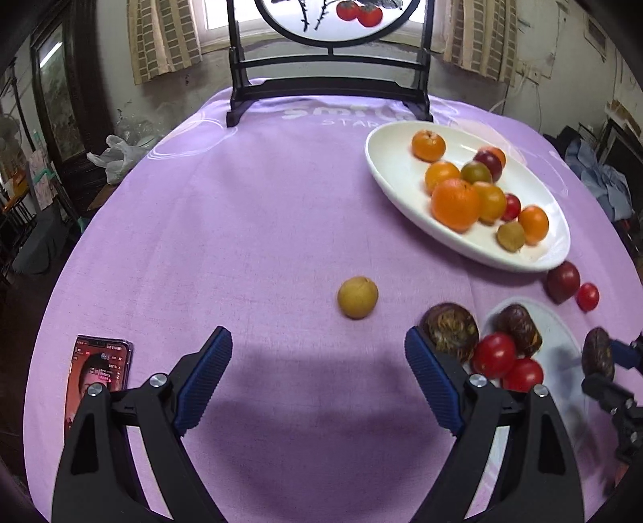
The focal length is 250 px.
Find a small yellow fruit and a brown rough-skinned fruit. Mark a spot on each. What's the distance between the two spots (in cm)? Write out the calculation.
Small yellow fruit: at (358, 293), depth: about 14.5 cm
Brown rough-skinned fruit: at (449, 326), depth: about 12.9 cm
Offset across the image: about 5.8 cm
Depth offset = 14.5 - 12.9 = 1.6 cm
Straight-line distance = sqrt(offset across the image^2 + depth offset^2) = sqrt(5.8^2 + 1.6^2) = 6.0 cm
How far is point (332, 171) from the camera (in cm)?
25.1
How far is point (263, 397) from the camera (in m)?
0.126
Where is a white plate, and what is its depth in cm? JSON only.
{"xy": [396, 169], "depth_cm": 24.3}
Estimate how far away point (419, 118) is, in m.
0.358
